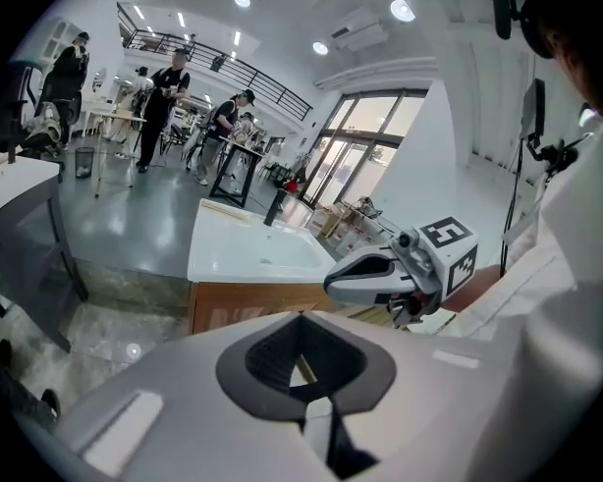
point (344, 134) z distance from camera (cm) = 386
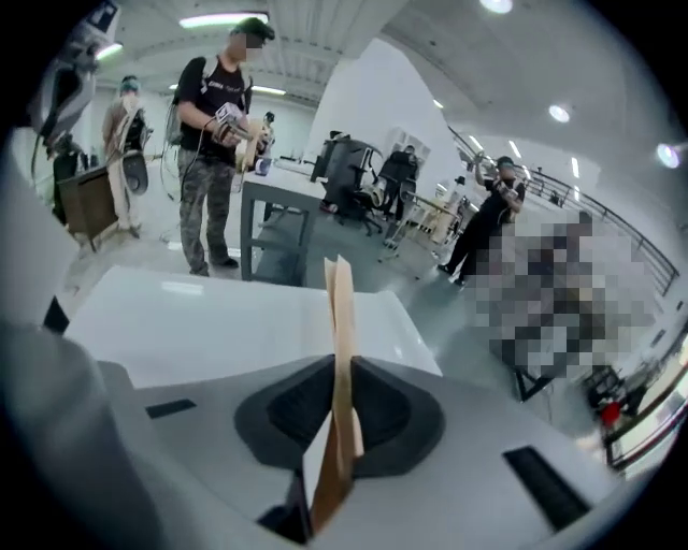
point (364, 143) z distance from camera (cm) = 178
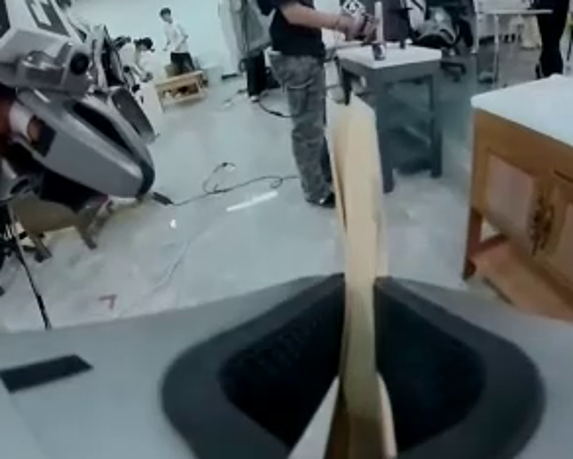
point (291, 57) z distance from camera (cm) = 118
